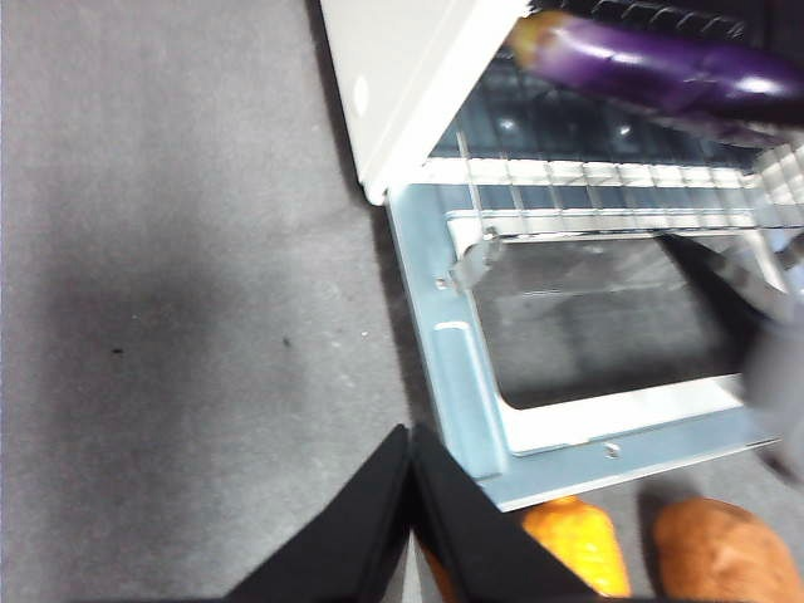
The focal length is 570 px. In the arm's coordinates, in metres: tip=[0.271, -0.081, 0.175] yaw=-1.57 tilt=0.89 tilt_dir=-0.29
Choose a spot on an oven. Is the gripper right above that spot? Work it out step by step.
Oven: pixel (402, 76)
Where the gripper would land: (296, 525)
Offset right in the image ≈ 0.012 m
Offset up in the image ≈ 0.168 m
Image right, in the arm's axes = (cos(yaw), sin(yaw)) = (cos(-1.57), sin(-1.57)) = (0.001, -1.000)
Image up, in the arm's axes = (-sin(yaw), cos(yaw)) = (1.000, 0.001)
Move = offset right * image right + offset up * image up = 0.012 * (0.001, -1.000) + 0.168 * (1.000, 0.001) = (0.168, -0.012) m
Target = tip + move = (0.271, -0.081) + (0.168, -0.012) = (0.439, -0.093) m
Distance to move = sqrt(0.168^2 + (-0.012)^2) = 0.168 m
Lined up (within 0.02 m)? 0.168 >= 0.02, so no
